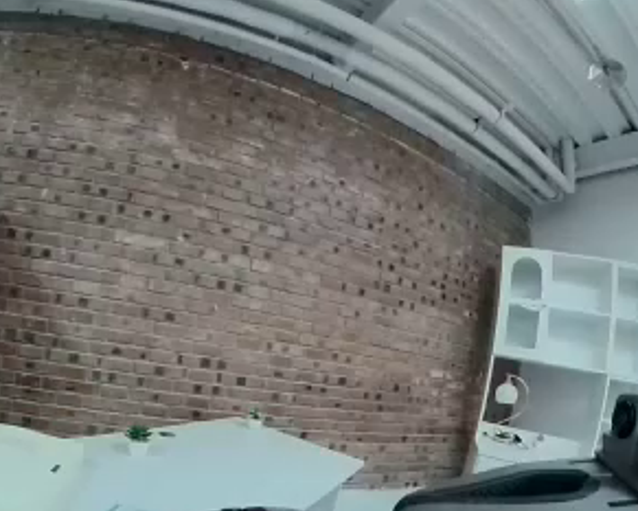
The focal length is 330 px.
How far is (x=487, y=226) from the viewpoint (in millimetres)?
2526

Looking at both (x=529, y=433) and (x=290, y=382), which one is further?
(x=529, y=433)

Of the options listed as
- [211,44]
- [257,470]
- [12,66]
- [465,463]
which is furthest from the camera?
[465,463]

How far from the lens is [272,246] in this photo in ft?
5.259

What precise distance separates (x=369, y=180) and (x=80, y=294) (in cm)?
159.8

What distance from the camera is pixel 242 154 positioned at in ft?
5.265

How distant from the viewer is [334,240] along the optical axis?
178.8cm

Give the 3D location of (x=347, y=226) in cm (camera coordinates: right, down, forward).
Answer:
(15.1, -15.2, 184.3)

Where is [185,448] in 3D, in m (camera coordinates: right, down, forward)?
(-0.391, 0.577, 0.829)

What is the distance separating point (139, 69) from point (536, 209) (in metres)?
3.090

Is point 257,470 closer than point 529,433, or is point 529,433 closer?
point 257,470

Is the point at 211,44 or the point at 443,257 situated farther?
the point at 443,257

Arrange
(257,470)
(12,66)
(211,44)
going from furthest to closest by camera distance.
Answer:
(211,44) > (12,66) > (257,470)

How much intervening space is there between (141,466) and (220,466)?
23.0 centimetres

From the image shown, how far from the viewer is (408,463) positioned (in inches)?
73.19

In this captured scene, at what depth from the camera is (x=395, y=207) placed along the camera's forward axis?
2049 mm

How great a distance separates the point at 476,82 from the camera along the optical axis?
182.6 centimetres

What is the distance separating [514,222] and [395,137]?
52.50 inches

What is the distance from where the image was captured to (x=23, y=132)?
111.2cm

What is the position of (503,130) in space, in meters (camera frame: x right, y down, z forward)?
(1.125, -0.788, 2.032)

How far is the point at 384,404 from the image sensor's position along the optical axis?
5.946ft

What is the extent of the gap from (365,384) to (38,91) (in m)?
2.200

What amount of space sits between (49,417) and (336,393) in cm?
139.7
